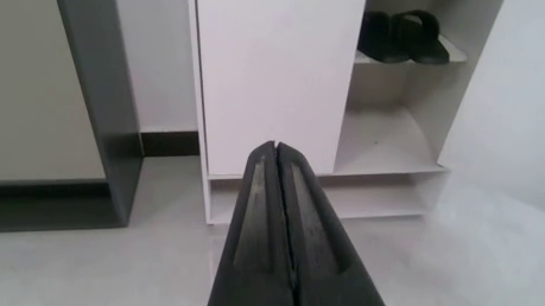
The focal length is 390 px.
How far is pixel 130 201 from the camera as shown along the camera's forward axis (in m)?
0.820

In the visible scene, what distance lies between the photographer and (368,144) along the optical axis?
2.789 feet

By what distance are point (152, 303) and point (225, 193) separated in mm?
267

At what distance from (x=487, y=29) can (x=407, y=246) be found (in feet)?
1.404

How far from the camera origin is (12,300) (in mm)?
659

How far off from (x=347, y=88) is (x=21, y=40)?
488 millimetres

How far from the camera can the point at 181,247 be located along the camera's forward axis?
773 millimetres

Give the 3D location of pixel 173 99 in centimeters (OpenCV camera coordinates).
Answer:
(-23.5, -12.6, 91.9)

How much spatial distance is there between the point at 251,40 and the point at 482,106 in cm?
40.8

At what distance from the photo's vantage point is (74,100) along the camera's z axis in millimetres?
600

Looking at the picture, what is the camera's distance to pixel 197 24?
1.830 feet

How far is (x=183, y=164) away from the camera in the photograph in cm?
96.9

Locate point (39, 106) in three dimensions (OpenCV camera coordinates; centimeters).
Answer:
(-37.0, -7.5, 60.1)

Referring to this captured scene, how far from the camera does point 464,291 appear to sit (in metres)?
0.757

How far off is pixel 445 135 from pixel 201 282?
53.2 centimetres

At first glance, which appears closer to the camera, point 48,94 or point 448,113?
point 48,94

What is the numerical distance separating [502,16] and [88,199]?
80.8cm

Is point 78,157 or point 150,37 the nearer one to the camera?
point 78,157

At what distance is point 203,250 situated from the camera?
77.3 cm

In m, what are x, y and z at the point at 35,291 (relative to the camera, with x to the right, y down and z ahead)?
(-0.434, 0.252, 0.674)

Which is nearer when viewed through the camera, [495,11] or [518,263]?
[495,11]
